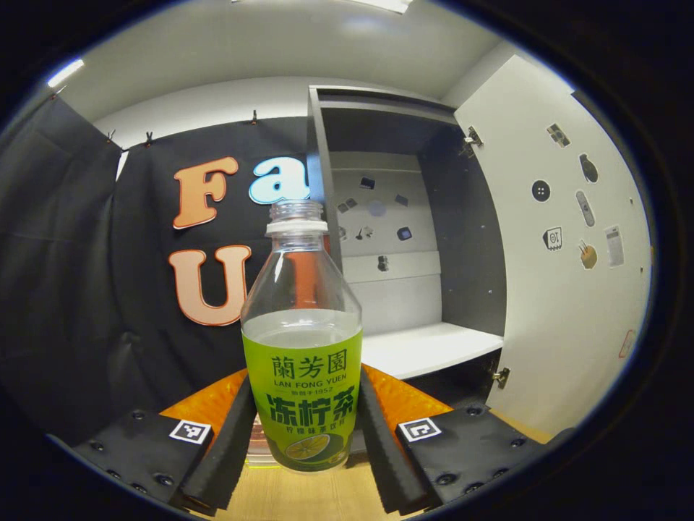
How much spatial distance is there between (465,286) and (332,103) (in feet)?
1.914

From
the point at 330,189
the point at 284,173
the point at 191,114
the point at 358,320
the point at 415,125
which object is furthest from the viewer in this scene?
the point at 191,114

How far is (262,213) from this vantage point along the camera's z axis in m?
0.725

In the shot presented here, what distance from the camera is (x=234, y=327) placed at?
2.182ft

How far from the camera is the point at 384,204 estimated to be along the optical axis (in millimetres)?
655

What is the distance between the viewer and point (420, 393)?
0.324 ft

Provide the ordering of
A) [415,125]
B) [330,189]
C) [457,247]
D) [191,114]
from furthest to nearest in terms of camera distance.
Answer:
[191,114] → [457,247] → [415,125] → [330,189]

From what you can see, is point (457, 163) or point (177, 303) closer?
point (457, 163)

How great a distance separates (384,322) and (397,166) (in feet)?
1.777

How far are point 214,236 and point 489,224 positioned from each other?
810mm

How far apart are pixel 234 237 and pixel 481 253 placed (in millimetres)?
731

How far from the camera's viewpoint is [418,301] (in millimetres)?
630

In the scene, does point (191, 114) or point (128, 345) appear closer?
point (128, 345)

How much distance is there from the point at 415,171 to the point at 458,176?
0.194 metres

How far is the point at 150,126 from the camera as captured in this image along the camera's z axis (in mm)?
879

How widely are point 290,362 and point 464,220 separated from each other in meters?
0.583

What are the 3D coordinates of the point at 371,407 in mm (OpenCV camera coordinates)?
(16, 79, 90)

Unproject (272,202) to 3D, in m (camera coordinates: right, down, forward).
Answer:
(-0.250, -0.228, 0.736)

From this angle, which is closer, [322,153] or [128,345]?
[322,153]

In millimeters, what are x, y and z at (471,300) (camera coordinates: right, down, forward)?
(326, 113, 526)

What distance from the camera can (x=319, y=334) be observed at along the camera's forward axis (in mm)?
93

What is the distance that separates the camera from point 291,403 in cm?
8.8

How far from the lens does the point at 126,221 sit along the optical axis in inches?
22.81
